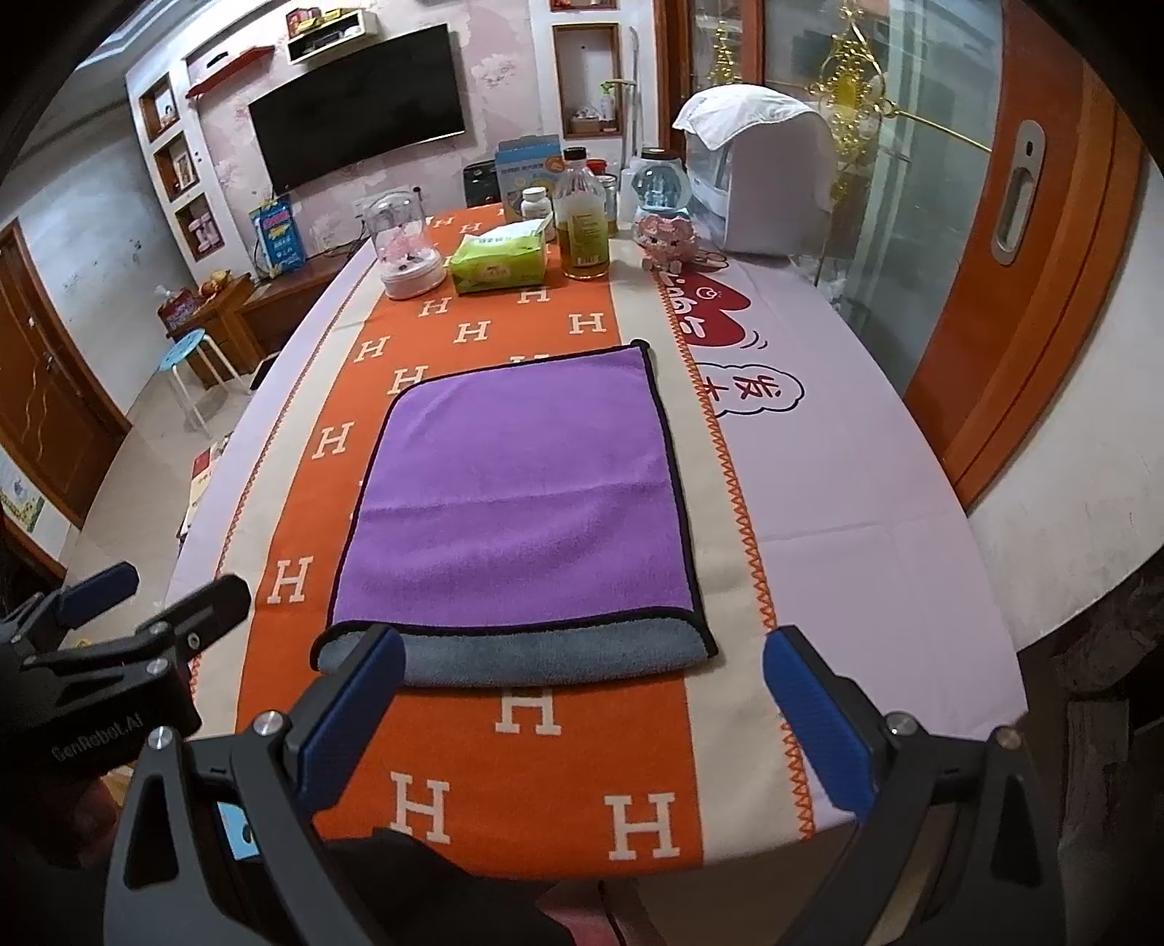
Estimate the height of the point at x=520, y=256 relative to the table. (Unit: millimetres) 55 mm
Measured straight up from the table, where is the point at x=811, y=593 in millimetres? 0 mm
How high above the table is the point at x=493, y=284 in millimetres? 16 mm
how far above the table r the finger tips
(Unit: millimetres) 180 mm
